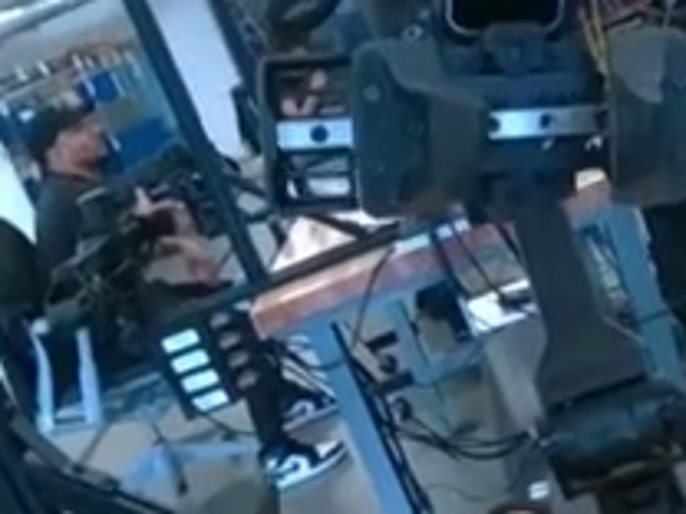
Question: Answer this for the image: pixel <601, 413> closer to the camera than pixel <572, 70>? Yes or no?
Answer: No.

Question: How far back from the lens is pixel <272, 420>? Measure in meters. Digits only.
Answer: 3.118

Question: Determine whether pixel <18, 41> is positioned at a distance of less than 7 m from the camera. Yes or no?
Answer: Yes.

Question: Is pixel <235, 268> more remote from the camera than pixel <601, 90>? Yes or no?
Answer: Yes.

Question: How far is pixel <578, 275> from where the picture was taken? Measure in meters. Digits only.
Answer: 0.639

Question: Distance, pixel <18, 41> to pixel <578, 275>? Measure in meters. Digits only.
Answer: 4.635

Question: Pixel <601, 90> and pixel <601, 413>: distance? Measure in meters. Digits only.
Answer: 0.272

